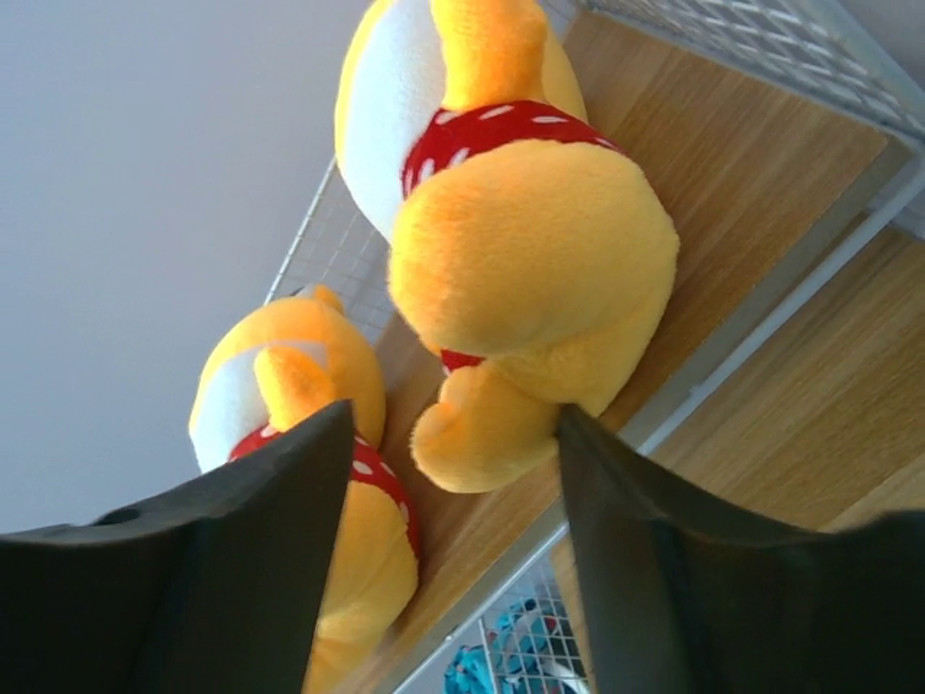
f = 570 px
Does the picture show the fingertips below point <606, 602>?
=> No
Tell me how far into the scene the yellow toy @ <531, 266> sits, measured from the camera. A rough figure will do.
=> ~9 centimetres
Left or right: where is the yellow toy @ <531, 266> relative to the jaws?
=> Right
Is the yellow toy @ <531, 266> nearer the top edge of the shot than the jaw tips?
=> Yes
